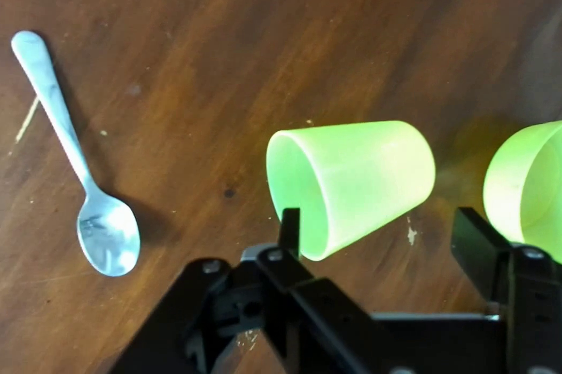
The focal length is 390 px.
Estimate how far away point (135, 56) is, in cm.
21.5
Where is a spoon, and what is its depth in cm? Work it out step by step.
Position in the image: (108, 231)
Opposite edges: (40, 37), (122, 275)
Apparent size = sqrt((122 - 40)**2 + (275 - 37)**2) = 252 px
Real size ~ 13.5 cm
Depth = focal length * real size / apparent size = 390 * 13.5 / 252 = 20.9 cm
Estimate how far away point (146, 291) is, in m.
0.243
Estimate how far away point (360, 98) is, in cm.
26.7
